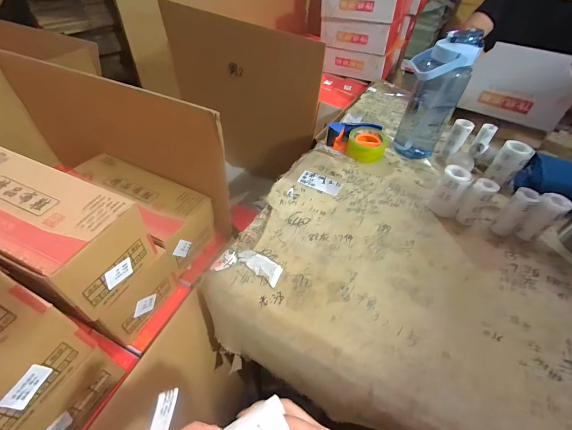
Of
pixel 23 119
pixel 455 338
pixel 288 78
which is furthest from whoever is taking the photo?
pixel 288 78

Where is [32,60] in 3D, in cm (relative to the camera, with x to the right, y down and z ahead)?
(-57.9, -35.1, 65.6)

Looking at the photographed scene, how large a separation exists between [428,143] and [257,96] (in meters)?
0.681

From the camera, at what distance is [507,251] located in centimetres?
59.2

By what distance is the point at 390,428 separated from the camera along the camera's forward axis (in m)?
0.409

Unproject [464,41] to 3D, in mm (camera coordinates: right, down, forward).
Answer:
(380, -370, 613)

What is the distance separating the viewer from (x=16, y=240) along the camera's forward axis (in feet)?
1.131

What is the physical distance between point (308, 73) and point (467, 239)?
0.817 m

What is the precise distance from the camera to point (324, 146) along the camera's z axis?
0.826m

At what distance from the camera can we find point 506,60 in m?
0.831

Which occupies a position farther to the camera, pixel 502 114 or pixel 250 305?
pixel 502 114

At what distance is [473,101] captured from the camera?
0.911m

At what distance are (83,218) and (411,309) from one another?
0.522 m

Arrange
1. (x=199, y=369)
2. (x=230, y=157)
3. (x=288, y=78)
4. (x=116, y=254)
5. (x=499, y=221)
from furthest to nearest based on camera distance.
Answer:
(x=230, y=157) → (x=288, y=78) → (x=499, y=221) → (x=199, y=369) → (x=116, y=254)

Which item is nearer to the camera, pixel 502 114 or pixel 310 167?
pixel 310 167

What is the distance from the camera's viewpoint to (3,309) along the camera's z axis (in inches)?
9.94

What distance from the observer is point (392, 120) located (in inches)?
38.42

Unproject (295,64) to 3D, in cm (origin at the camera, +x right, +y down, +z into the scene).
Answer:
(3.4, -56.9, 108.6)

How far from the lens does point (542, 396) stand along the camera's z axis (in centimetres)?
43.7

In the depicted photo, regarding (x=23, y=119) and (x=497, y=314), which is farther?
(x=23, y=119)

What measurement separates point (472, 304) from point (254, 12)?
1739mm

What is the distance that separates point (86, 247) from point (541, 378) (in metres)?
0.678

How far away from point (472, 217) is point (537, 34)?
4.019ft
